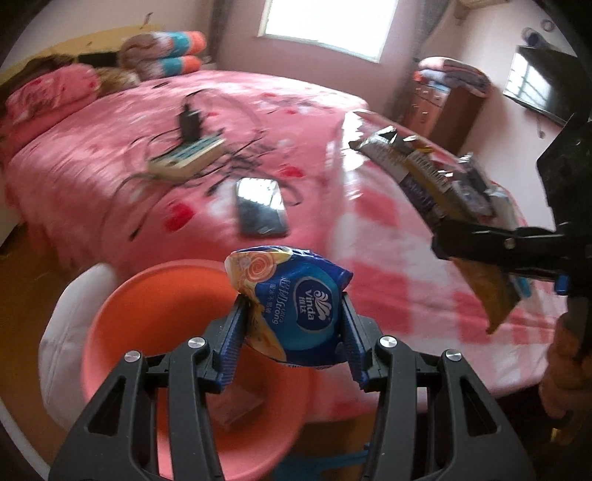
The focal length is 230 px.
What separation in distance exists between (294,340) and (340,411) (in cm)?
7.0

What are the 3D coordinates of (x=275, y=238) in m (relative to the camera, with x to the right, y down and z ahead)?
(-0.022, -0.003, 0.289)

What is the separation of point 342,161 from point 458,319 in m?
0.25

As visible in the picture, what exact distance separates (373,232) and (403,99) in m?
2.61

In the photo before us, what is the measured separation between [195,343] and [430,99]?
6.867ft

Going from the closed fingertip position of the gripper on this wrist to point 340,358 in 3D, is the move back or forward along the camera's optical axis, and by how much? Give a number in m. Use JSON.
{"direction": "back", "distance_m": 0.034}

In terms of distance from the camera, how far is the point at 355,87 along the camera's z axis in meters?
2.09

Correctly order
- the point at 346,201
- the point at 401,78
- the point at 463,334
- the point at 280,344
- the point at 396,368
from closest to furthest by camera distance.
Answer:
the point at 396,368 < the point at 280,344 < the point at 463,334 < the point at 346,201 < the point at 401,78

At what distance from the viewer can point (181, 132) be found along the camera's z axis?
1.309 feet

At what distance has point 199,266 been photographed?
8.29 inches

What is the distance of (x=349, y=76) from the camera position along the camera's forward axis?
2.02m

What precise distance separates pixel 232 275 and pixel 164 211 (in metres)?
0.24

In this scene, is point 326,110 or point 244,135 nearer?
point 244,135

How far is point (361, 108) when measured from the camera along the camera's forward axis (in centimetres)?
107.4

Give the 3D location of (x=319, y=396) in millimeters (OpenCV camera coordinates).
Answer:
(17, 99, 120)

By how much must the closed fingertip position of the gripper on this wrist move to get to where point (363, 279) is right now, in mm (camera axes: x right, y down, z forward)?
(53, -6, 31)

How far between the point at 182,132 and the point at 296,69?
2.46 metres

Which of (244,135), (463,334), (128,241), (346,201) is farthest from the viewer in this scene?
(244,135)

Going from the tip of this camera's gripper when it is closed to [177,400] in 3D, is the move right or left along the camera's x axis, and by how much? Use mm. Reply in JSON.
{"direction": "left", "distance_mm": 32}

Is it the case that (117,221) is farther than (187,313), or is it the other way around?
(117,221)

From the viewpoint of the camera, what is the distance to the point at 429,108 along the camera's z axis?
1.34 meters

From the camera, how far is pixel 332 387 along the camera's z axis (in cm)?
11.5

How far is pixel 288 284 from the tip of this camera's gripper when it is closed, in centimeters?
3.3

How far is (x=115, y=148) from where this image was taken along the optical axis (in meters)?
0.41

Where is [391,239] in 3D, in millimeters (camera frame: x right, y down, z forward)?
(93, -1, 198)

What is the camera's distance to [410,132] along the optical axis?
1.547 feet

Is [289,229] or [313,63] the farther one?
[313,63]
